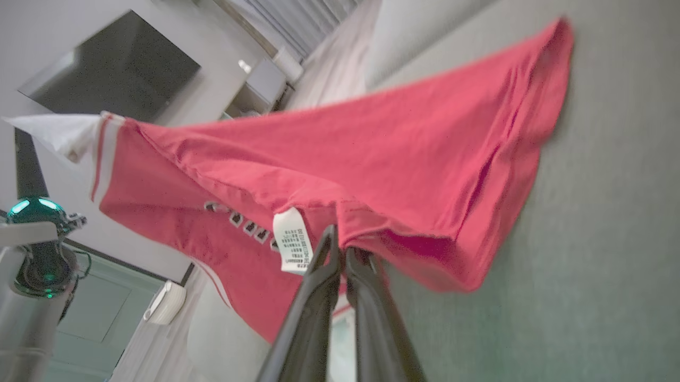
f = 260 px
Given 100 cm, is the point at (119, 288) nearer the camera than that? Return JSON. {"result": false}
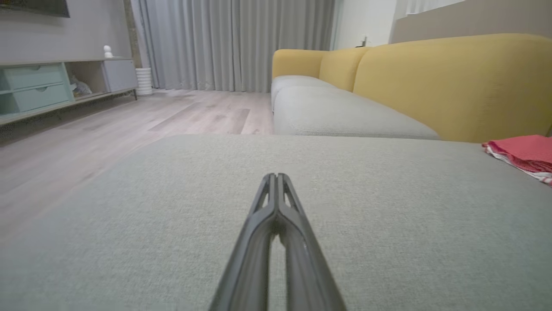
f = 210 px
Given 400 cm, is the point at (282, 63) nearer the camera than that? Return JSON. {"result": true}
